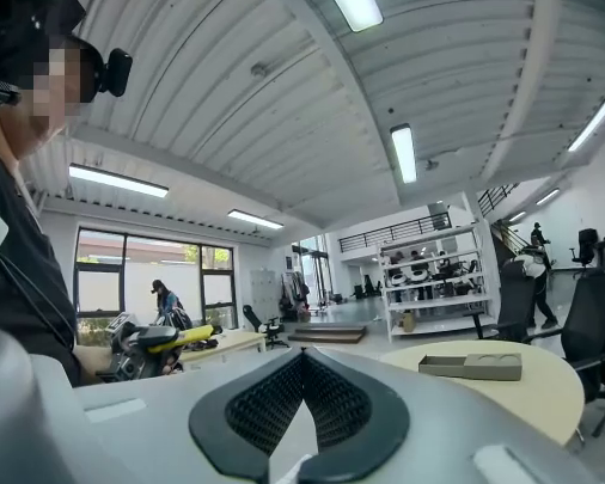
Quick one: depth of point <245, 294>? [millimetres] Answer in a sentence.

The camera is separated from point <245, 294> by 4383 mm.

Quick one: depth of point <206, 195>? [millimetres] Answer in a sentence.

The camera is separated from point <206, 195> by 2800 mm.

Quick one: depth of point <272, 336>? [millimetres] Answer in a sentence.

The camera is separated from point <272, 336> by 3471 mm.

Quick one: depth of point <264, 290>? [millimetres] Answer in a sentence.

The camera is separated from point <264, 290> by 4553 mm.

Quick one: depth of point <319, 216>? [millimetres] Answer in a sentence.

The camera is separated from point <319, 216> by 4303 mm.

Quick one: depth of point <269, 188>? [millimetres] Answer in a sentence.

The camera is separated from point <269, 188> by 2939 mm.

